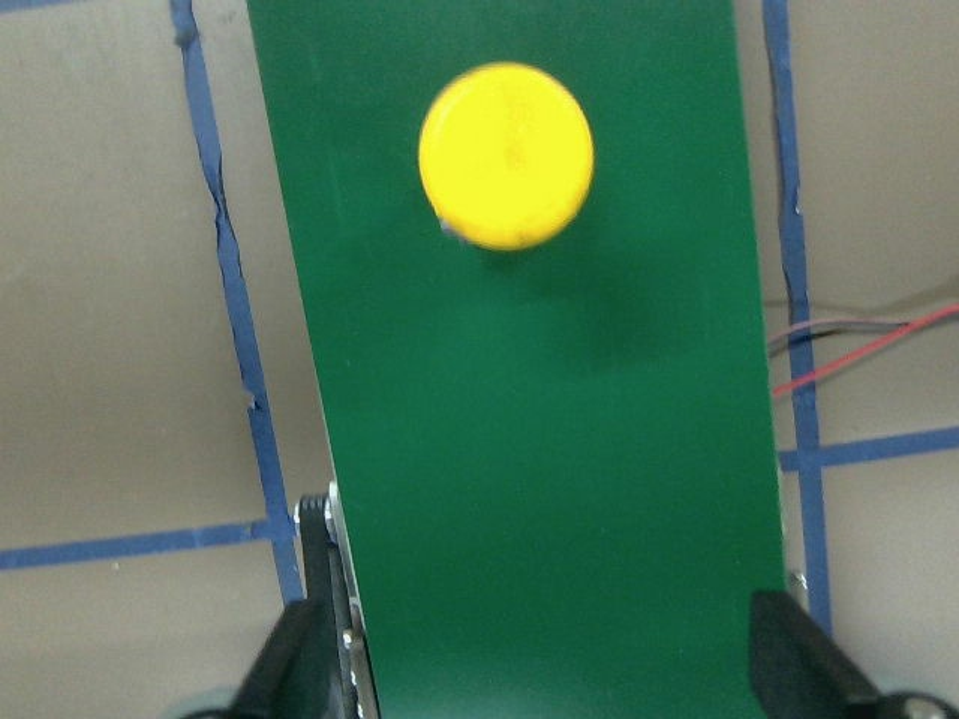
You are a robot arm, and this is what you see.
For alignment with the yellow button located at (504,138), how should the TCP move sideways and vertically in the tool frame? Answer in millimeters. 6 mm left and 113 mm up.
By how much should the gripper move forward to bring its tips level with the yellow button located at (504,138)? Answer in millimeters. 39 mm.
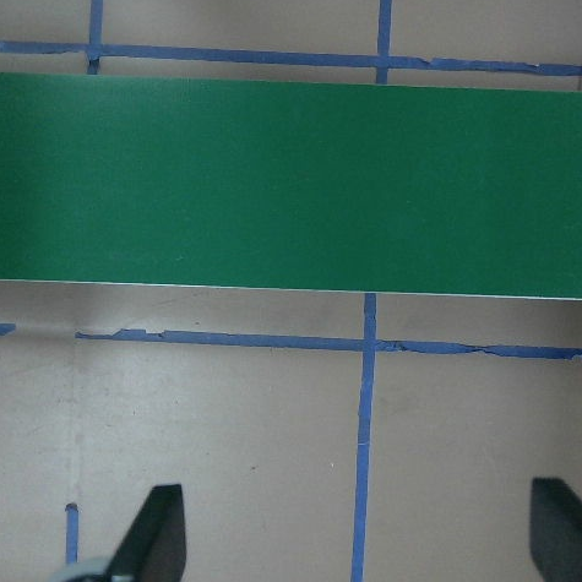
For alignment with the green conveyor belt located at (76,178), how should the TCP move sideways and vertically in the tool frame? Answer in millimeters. 183 mm left and 109 mm up.
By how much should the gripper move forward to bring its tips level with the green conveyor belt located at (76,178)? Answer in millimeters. 266 mm.
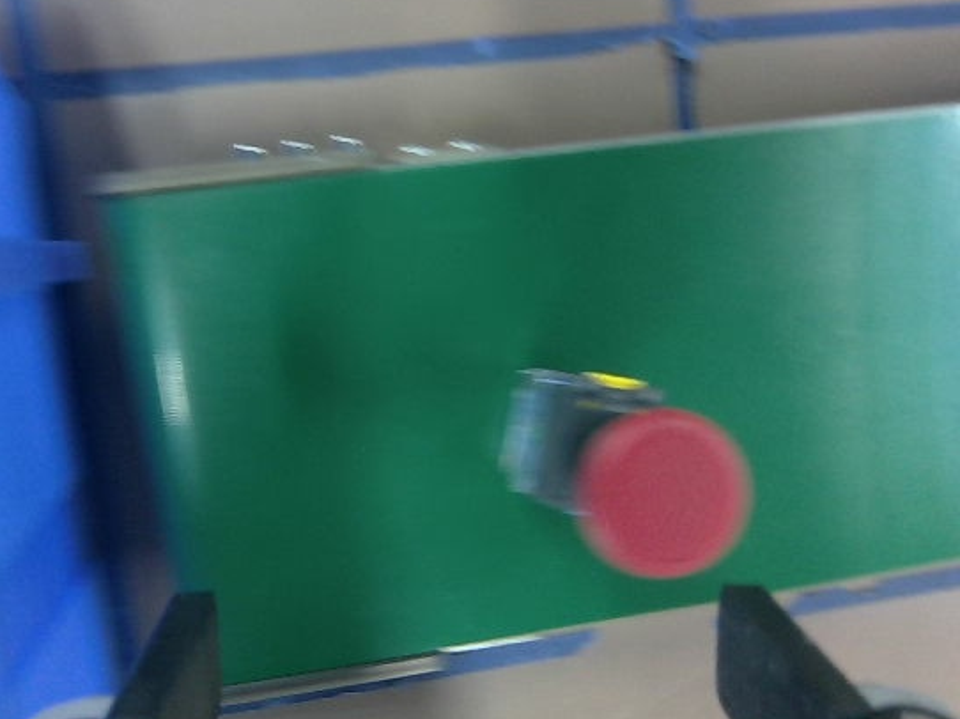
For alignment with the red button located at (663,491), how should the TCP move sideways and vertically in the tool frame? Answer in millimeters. 56 mm right and 6 mm up.
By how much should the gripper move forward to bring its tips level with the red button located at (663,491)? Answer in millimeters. 54 mm.
